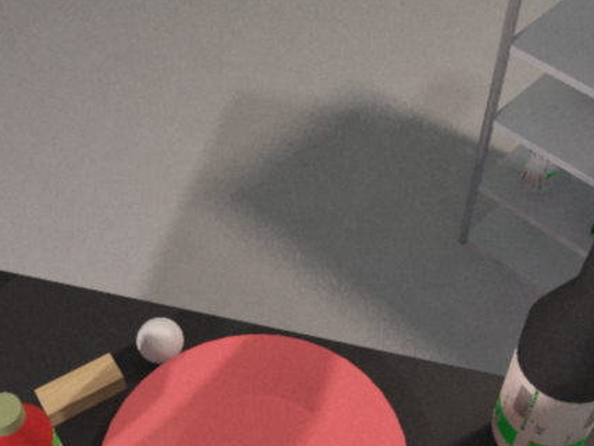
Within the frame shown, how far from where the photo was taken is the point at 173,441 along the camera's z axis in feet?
2.462

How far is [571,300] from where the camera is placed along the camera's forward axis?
0.569 metres

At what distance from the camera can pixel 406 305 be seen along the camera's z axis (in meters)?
1.837

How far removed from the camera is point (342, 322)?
71.28 inches

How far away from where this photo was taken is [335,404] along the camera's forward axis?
0.767 metres

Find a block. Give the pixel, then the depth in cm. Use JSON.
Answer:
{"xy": [81, 389], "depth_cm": 76.8}

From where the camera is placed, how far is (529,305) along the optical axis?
6.013 feet

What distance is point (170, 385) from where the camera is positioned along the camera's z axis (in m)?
0.776

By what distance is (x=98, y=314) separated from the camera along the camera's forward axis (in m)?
0.847
